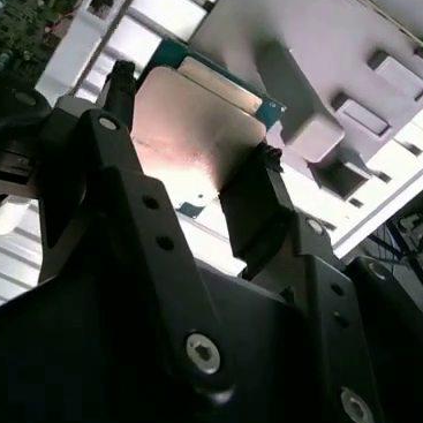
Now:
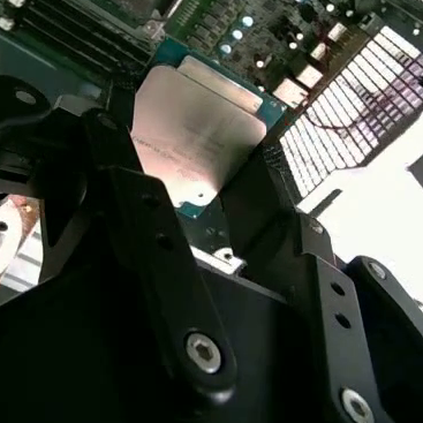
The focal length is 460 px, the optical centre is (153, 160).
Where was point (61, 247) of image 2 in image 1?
on the gripper
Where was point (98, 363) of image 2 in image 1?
on the gripper
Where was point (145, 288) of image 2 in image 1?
on the gripper
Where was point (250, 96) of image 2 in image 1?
moved
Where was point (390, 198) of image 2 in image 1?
hidden
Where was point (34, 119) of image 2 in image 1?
on the gripper
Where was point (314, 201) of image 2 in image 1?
hidden
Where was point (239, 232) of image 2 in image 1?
on the gripper
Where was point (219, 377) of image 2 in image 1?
on the gripper
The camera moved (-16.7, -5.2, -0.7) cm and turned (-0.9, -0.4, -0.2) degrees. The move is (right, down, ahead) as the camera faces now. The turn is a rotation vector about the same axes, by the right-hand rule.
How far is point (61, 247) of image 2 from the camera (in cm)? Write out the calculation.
Same point in image 1: it moves with the camera, so can't triangulate
Estimated depth ≈ 9.8 cm
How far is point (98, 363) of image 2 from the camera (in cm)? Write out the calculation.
Same point in image 1: it moves with the camera, so can't triangulate
Estimated depth ≈ 6.2 cm
